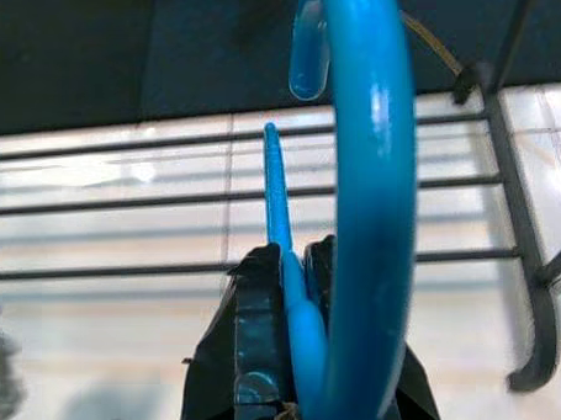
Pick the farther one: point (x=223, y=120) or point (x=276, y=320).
point (x=223, y=120)

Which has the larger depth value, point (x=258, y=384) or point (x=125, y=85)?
point (x=125, y=85)

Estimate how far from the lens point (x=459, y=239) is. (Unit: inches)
30.3

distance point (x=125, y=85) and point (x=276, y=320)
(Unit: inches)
38.6

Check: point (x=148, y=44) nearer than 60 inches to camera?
yes

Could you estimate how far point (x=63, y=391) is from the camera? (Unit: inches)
28.5

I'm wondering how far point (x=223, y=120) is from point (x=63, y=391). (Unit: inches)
20.7

